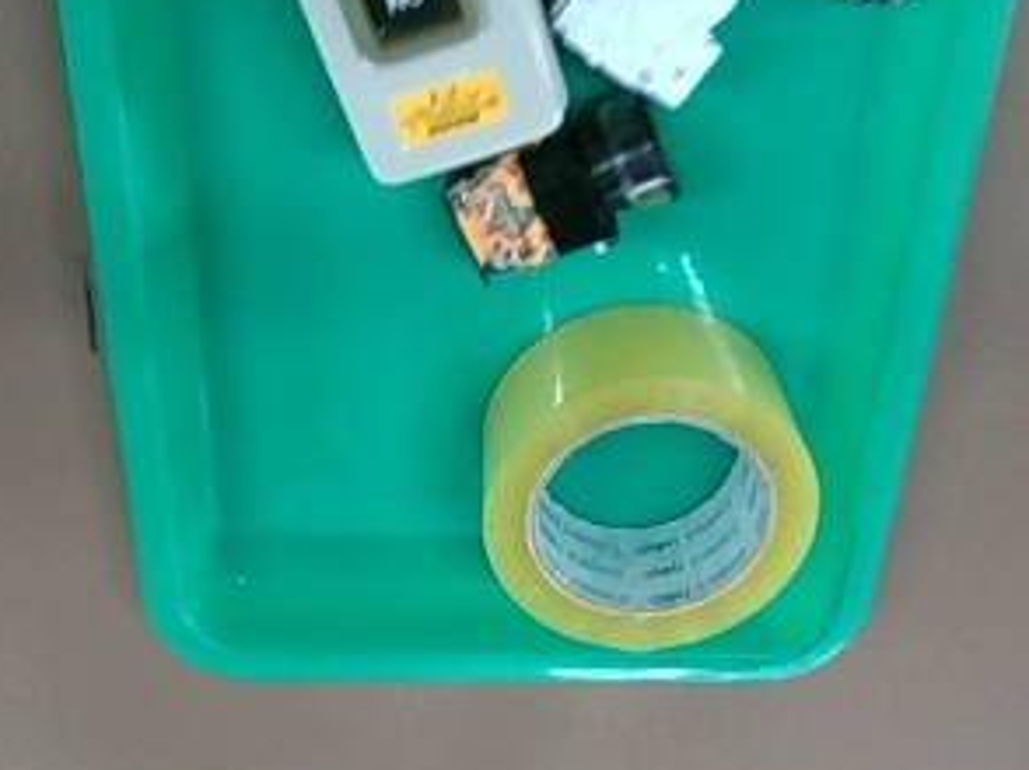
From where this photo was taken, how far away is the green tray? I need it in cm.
About 46.0 cm.

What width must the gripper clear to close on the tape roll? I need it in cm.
About 10.6 cm.

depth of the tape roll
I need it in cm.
About 48.0 cm.

